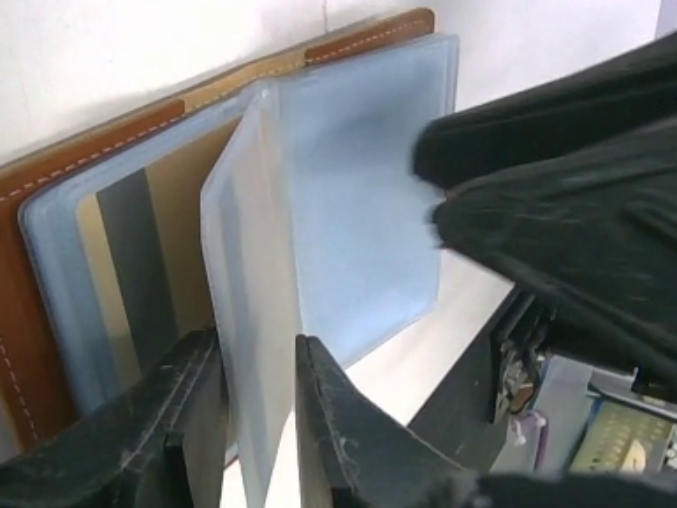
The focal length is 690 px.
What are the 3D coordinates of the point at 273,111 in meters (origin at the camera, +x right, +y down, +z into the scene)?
(-0.016, -0.035, 0.168)

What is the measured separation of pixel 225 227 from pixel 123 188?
2.5 cm

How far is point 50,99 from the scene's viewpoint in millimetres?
120

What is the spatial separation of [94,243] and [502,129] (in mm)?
100

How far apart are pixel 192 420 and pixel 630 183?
92mm

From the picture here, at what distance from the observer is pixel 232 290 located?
0.489 feet

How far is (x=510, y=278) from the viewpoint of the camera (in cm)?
14.5

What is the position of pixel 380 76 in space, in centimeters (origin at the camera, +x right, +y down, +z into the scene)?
(1.2, -5.0, 19.7)

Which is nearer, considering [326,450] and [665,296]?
[326,450]

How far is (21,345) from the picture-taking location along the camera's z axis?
0.398 feet

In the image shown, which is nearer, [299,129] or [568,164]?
[568,164]

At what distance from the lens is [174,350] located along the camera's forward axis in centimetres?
12.4

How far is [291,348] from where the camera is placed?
19.0 cm

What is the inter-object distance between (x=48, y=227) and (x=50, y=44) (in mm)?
32

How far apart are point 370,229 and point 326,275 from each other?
2.1 cm

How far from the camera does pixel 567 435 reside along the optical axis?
750 mm

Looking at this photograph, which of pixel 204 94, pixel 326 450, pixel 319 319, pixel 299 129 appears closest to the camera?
pixel 326 450

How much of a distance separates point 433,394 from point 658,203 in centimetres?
22.2

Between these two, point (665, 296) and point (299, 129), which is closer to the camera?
point (665, 296)

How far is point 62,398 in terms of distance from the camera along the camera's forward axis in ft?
0.433

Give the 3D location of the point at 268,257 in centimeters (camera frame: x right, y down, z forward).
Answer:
(-1.8, 0.1, 17.3)

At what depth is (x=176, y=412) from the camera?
9.5 cm

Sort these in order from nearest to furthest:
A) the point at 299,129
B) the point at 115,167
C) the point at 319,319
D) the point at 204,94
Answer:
1. the point at 115,167
2. the point at 204,94
3. the point at 299,129
4. the point at 319,319
